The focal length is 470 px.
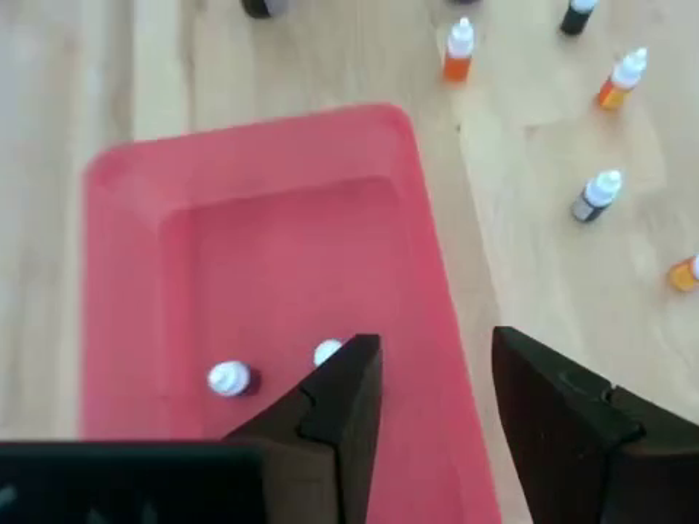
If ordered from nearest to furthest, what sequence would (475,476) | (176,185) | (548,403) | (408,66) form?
1. (548,403)
2. (475,476)
3. (176,185)
4. (408,66)

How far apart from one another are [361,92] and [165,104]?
0.486 ft

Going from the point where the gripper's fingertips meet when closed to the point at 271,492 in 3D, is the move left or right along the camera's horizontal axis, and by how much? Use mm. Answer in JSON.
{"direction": "left", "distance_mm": 27}

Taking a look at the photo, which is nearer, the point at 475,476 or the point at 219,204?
the point at 475,476

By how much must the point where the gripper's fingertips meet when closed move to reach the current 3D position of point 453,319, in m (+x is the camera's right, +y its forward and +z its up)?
(0.046, 0.189, -0.018)

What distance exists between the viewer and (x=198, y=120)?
36.0cm

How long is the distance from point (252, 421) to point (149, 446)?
0.03 meters

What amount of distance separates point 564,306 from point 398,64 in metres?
0.22

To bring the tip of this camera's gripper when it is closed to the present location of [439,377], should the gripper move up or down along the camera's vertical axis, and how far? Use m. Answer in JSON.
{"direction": "down", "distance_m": 0.052}

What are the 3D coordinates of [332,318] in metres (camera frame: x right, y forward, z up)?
(-0.010, 0.305, -0.036)

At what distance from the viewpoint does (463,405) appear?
0.915ft

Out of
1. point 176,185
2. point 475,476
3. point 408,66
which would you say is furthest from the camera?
point 408,66

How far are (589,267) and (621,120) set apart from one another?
0.12 metres

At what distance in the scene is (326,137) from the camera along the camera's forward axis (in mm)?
291

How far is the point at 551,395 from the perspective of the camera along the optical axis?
0.237 feet

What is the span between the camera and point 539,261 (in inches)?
11.89

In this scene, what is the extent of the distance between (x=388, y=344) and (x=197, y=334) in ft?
0.40

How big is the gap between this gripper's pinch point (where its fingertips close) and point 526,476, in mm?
34

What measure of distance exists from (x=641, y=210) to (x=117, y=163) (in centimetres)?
33.2

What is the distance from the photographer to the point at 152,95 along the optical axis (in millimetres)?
370

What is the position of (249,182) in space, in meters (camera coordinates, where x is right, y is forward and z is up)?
(-0.066, 0.326, 0.054)

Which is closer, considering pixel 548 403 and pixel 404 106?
pixel 548 403

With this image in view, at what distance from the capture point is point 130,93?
0.37 meters

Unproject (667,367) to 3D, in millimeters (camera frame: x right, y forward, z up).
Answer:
(196, 272, -65)

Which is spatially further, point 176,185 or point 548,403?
point 176,185

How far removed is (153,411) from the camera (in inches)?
11.70

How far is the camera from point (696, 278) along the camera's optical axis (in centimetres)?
26.2
